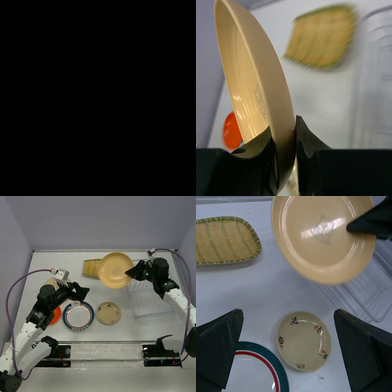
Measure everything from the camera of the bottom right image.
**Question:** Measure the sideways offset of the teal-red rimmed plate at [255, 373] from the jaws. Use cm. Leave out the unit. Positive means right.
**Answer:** -7.8

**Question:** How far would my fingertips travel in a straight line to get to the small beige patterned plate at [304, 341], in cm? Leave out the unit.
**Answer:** 30.1

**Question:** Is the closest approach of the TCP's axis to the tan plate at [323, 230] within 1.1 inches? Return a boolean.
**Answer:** false

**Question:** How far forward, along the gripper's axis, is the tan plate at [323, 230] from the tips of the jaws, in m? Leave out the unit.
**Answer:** 0.189

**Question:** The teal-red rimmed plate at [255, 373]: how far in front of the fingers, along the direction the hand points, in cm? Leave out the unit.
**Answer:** 0.6

